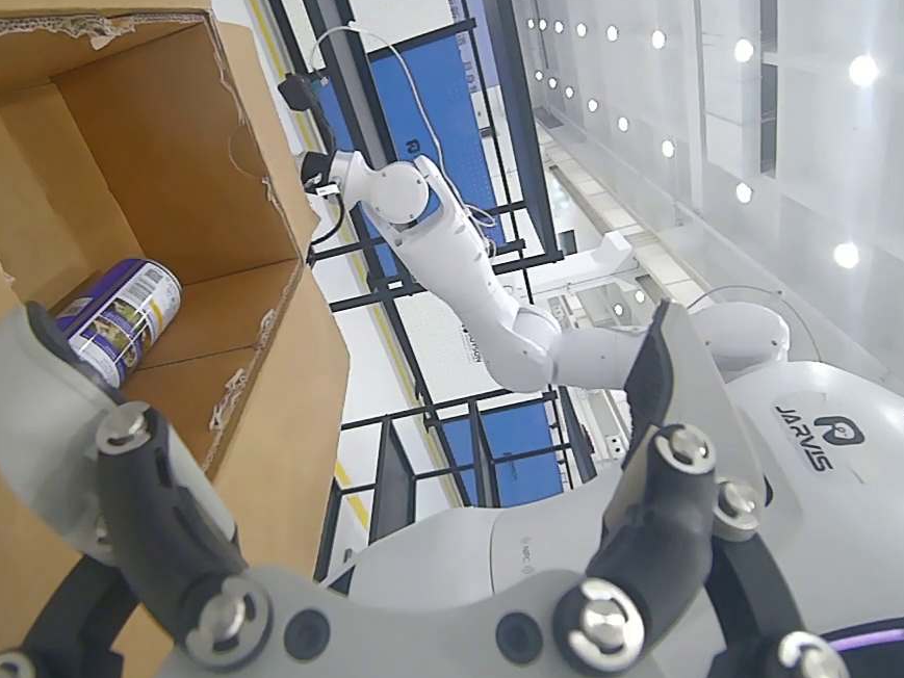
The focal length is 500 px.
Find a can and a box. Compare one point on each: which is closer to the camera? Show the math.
Can: pixel (114, 319), depth ≈ 35.0 cm
Box: pixel (41, 105), depth ≈ 39.9 cm
Compare the depths: 35.0 < 39.9
Closer: can
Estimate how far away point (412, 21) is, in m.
2.800
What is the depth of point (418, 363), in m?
3.717
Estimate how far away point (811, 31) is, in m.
4.003
